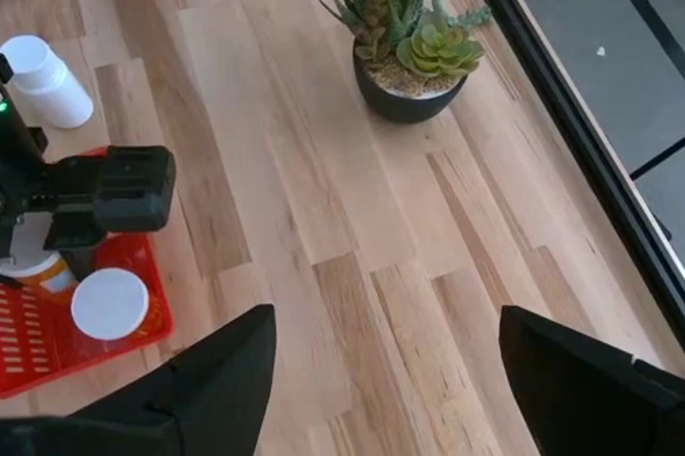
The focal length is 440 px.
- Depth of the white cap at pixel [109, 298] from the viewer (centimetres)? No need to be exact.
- 28 centimetres
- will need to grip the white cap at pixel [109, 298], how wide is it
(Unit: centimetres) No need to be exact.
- 5 centimetres
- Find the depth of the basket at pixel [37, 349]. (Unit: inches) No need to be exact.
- 12 inches
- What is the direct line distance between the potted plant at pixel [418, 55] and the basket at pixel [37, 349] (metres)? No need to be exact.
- 0.36 metres
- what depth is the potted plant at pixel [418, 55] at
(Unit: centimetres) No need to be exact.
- 36 centimetres
